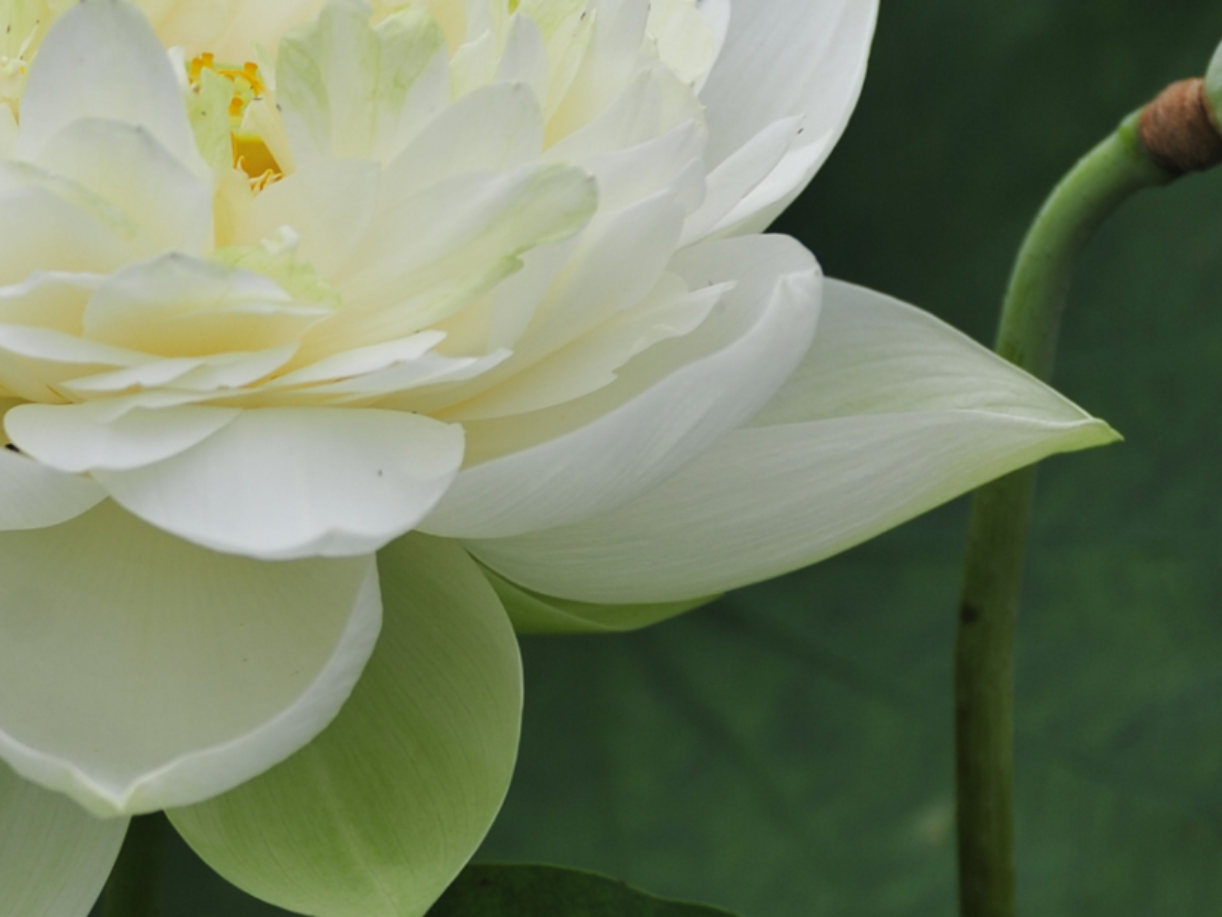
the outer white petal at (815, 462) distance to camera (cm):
32.6
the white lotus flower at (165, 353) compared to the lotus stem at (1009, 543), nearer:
white lotus flower
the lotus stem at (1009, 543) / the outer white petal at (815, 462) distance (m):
0.057
